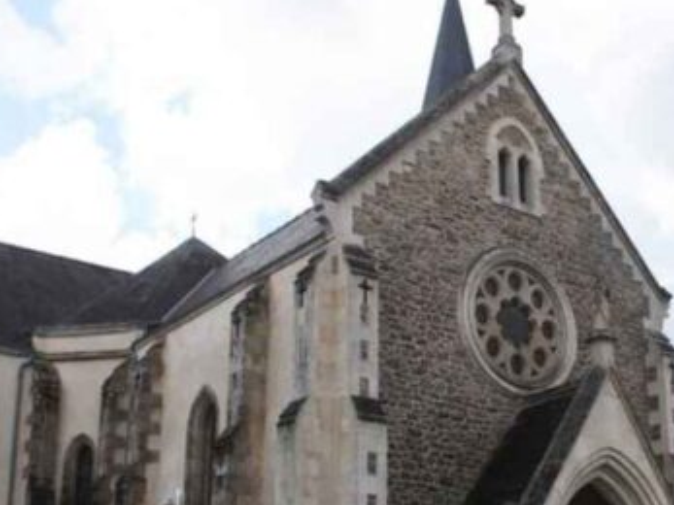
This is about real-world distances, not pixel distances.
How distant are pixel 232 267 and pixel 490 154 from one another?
24.4 ft

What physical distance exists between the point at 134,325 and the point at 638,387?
1202 centimetres

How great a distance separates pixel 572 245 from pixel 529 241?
52.6 inches

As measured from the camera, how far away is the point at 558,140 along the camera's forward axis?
998 inches

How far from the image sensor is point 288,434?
765 inches

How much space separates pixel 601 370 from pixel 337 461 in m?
4.99

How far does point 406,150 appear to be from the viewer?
22.3 m

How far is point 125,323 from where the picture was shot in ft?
97.1

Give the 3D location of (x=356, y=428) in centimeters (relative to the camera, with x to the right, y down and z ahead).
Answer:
(31, 282, 1928)

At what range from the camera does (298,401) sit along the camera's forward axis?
19740 millimetres

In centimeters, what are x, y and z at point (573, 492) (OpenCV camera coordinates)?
(399, 403, 2010)

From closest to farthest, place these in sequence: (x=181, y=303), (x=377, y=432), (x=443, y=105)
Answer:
(x=377, y=432)
(x=443, y=105)
(x=181, y=303)

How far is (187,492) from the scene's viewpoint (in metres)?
23.7

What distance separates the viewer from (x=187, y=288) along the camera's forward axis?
102 ft

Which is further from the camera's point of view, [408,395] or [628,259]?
[628,259]

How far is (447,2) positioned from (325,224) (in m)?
18.2

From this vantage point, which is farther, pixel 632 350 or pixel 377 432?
pixel 632 350

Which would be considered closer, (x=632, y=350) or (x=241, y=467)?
(x=241, y=467)

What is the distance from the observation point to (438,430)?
69.1 feet

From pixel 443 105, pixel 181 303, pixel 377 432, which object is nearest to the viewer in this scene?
pixel 377 432

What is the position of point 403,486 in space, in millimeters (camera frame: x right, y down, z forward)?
(1118, 3954, 20243)

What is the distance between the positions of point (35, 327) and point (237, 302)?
35.4 feet

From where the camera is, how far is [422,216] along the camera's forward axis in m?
22.2
